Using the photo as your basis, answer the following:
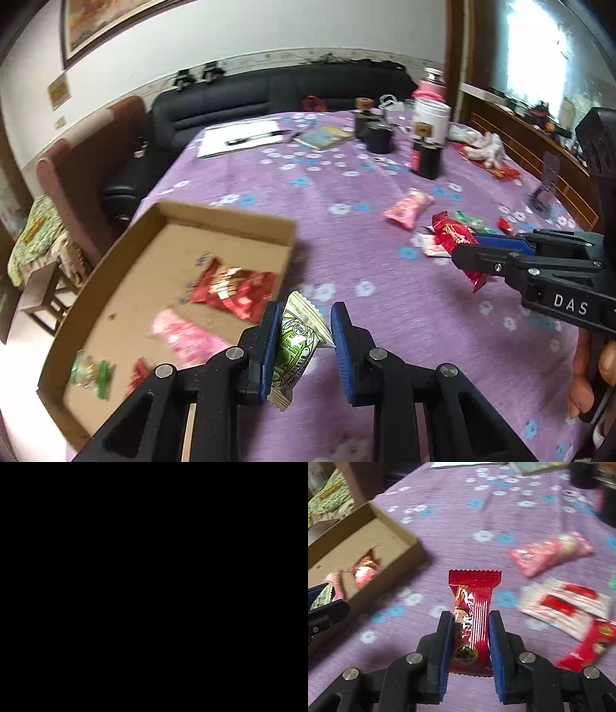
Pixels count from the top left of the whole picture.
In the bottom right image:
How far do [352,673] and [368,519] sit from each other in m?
0.39

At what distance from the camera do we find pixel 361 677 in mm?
71

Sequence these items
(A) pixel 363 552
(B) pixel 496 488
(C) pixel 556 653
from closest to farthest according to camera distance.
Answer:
(C) pixel 556 653
(A) pixel 363 552
(B) pixel 496 488

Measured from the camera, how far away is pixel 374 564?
270 millimetres

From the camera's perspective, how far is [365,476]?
3.750 ft

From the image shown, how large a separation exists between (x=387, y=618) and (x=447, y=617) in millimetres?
154

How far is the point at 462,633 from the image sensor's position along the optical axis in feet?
0.38

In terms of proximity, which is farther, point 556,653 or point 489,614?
point 556,653

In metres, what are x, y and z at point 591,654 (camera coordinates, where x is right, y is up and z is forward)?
(0.106, -0.060, 0.146)

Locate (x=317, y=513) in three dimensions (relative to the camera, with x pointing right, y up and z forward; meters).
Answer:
(-1.502, 0.696, 1.697)

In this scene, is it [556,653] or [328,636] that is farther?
[328,636]

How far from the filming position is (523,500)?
1.028 ft

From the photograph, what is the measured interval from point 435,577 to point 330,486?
2596 millimetres

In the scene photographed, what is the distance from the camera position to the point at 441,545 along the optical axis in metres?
0.30

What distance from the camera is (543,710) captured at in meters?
0.05

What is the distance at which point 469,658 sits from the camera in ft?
0.36

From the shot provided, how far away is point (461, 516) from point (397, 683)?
296 millimetres
